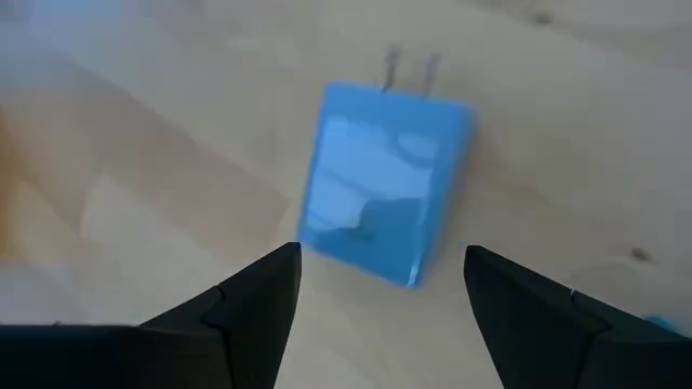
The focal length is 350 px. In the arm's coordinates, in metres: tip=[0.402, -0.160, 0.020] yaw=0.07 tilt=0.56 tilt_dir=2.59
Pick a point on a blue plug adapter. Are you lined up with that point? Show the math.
Blue plug adapter: pixel (384, 179)
Spot straight below the gripper: (381, 258)
Gap right in the picture ≈ 0.003 m
Gap up in the picture ≈ 0.025 m
Picture right, in the arm's axes = (cos(yaw), sin(yaw)) = (cos(0.07), sin(0.07)) = (0.998, 0.070)
Picture up, in the arm's axes = (-sin(yaw), cos(yaw)) = (-0.070, 0.998)
Move = gap right * picture right + gap up * picture up = 0.003 * (0.998, 0.070) + 0.025 * (-0.070, 0.998) = (0.001, 0.025) m
Target = tip + move = (0.402, -0.160) + (0.001, 0.025) = (0.403, -0.135) m
Length of the move = sqrt(0.001^2 + 0.025^2) = 0.025 m
Lined up (within 0.02 m)? 0.025 >= 0.02, so no
